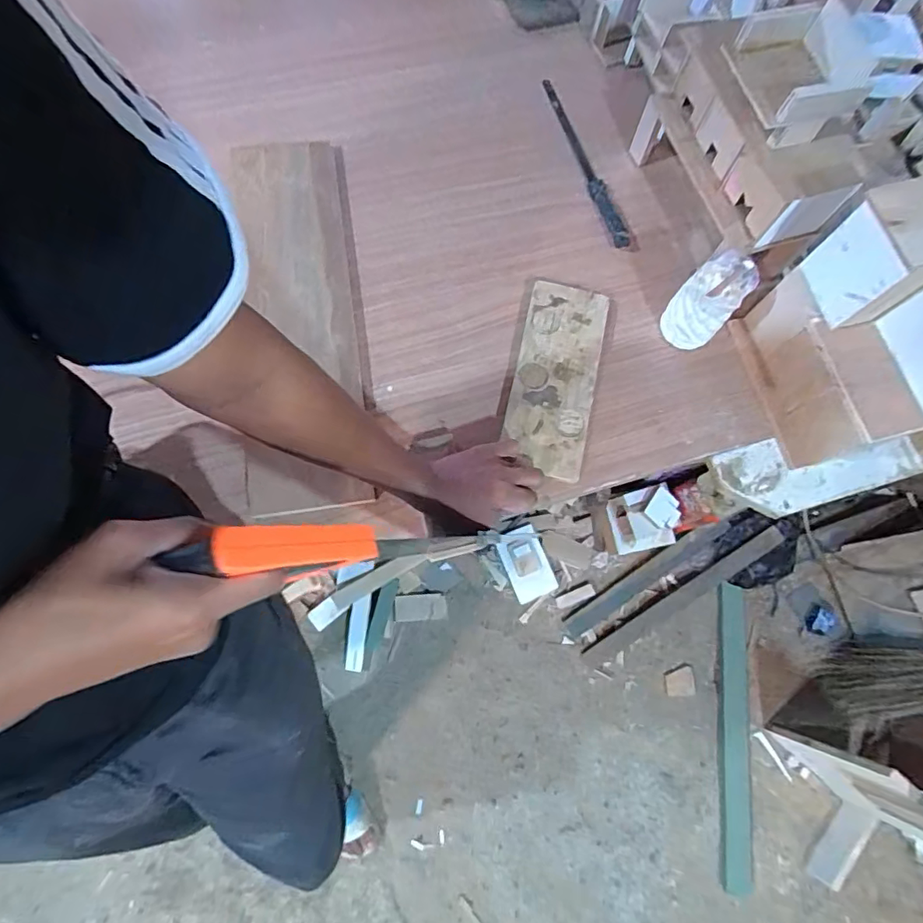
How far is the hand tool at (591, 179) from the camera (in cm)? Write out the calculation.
Edges: (542, 80), (627, 248)
Actual size parallel to the image plane ≈ 25.8 cm
Apparent size = √((627 - 542)² + (248 - 80)²) = 188 px
Focal length ≈ 530 px
Depth = focal length · actual size / apparent size = 530 · 25.8 / 188 = 72.7 cm
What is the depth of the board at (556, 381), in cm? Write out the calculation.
Edges: (581, 288), (545, 475)
Actual size parallel to the image plane ≈ 22.3 cm
Apparent size = √((581 - 545)² + (475 - 288)²) = 190 px
Depth = focal length · actual size / apparent size = 530 · 22.3 / 190 = 62.2 cm
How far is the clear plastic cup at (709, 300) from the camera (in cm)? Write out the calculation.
Edges: (748, 256), (670, 345)
Actual size parallel to the image plane ≈ 13.8 cm
Apparent size = √((748 - 670)² + (345 - 256)²) = 118 px
Depth = focal length · actual size / apparent size = 530 · 13.8 / 118 = 62.0 cm
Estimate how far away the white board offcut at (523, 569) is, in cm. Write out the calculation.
Edges: (512, 530), (541, 598)
Actual size parallel to the image plane ≈ 17.9 cm
Apparent size = √((541 - 512)² + (598 - 530)²) = 74 px
Depth = focal length · actual size / apparent size = 530 · 17.9 / 74 = 128.2 cm
